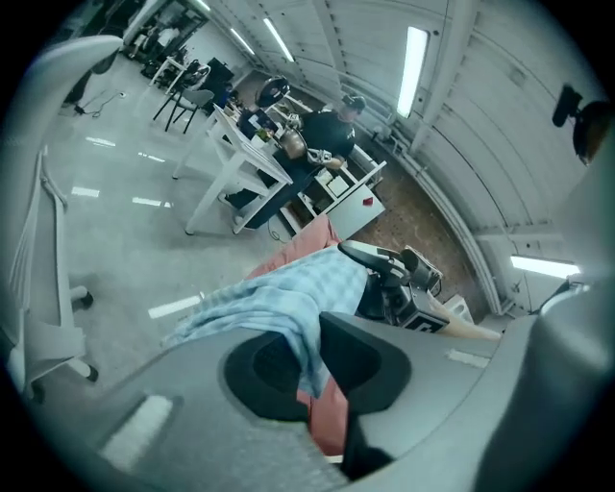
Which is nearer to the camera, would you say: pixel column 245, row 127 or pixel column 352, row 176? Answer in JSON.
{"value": "pixel column 245, row 127"}

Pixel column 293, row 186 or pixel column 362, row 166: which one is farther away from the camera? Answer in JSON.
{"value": "pixel column 362, row 166"}

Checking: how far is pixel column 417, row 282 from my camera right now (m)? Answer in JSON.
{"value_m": 0.17}

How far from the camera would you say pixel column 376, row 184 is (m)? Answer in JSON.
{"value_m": 2.56}

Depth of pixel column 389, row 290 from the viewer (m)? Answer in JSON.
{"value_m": 0.19}

